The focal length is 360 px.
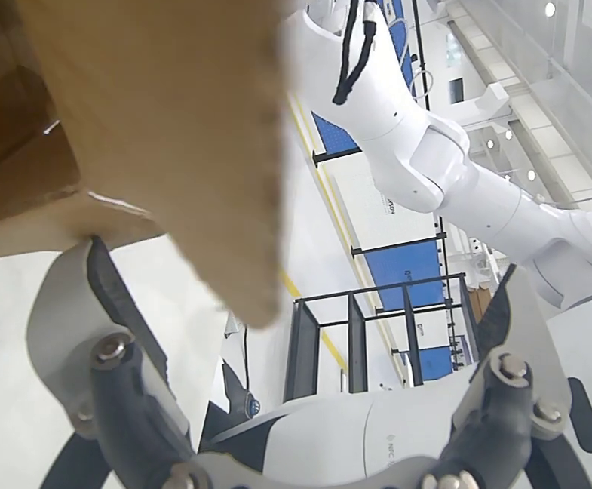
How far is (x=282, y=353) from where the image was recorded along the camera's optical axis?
2.057m

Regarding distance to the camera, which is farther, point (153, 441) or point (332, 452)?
point (332, 452)

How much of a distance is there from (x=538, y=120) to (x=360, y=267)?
11.620 ft

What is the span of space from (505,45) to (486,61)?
0.403m

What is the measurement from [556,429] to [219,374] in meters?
0.912

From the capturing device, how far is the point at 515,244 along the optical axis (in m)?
0.506

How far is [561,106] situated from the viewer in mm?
4767

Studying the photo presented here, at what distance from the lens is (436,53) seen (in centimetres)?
555.5

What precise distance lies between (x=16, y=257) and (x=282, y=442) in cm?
45.2

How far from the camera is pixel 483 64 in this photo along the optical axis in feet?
18.198

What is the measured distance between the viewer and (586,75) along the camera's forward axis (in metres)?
4.309

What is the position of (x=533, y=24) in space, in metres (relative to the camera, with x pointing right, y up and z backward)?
(3.532, 3.288, -5.030)

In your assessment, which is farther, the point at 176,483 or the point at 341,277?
the point at 341,277

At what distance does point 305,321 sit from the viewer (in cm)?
231.6

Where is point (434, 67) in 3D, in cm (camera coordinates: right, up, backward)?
(218.2, 279.1, -553.5)

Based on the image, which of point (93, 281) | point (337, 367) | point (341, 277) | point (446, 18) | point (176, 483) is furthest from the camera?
point (446, 18)

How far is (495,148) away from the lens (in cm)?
537.3

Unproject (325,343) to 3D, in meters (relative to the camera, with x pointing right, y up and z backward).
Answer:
(0.229, -0.772, -2.796)

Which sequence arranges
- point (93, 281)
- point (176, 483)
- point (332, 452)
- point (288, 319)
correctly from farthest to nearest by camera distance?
point (288, 319), point (332, 452), point (93, 281), point (176, 483)

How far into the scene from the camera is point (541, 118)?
502.1 centimetres

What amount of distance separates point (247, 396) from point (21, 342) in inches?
31.07

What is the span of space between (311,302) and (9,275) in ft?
7.958

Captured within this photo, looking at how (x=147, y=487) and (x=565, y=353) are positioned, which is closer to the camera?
(x=147, y=487)
